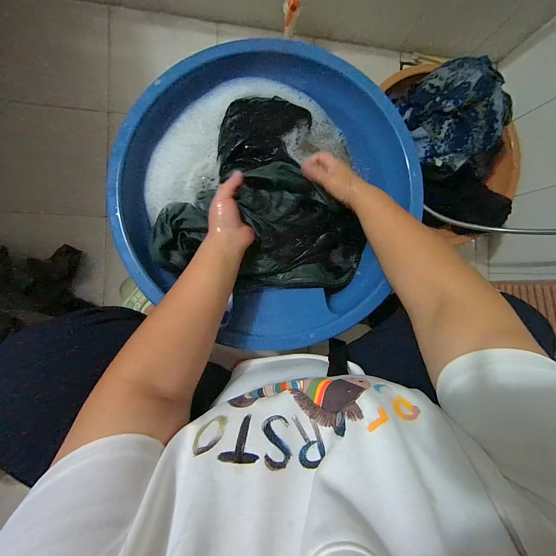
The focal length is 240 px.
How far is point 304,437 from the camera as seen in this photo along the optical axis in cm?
21.0

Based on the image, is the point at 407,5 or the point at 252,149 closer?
the point at 252,149

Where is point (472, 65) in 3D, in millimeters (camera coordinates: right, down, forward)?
(434, -474, 539)

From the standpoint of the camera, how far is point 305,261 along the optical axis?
16.20 inches

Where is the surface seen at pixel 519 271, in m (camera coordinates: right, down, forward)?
(0.790, -0.020, 0.790)

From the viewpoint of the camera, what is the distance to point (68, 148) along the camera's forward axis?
0.71 metres

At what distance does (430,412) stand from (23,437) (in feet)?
1.24

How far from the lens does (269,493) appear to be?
6.78 inches

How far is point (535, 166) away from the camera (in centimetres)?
83.9

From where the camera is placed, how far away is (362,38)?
2.568ft

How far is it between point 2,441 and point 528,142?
142.6 centimetres

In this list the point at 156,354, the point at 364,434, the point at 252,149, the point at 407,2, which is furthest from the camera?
the point at 407,2

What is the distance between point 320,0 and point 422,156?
570 mm

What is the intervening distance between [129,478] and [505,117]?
3.032 feet

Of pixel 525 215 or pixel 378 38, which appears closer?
pixel 378 38

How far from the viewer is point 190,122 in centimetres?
42.6

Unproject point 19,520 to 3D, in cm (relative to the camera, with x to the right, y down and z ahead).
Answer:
(-16.8, 15.7, 15.7)

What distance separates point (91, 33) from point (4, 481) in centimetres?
103.1

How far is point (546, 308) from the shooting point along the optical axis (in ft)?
2.01

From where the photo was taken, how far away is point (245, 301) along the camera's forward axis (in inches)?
15.79

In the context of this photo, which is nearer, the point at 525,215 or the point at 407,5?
the point at 407,5

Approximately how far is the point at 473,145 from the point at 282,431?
736 mm

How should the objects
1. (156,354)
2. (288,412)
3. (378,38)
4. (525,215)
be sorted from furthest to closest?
(525,215) > (378,38) > (156,354) > (288,412)
